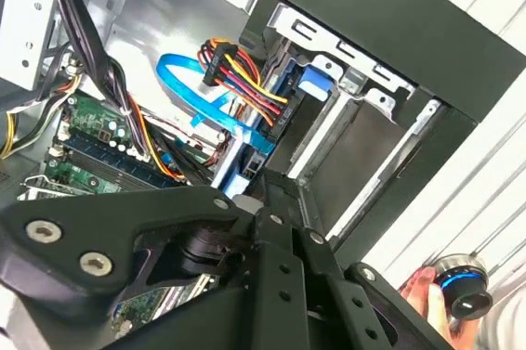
Do you know how wide the round knob at pixel column 464, row 290 is? 5.4 centimeters
Can you tell how far the round knob at pixel column 464, row 290 is from the camera? 41.1 centimeters
The round knob at pixel column 464, row 290 — how long is it? 7.8 centimeters
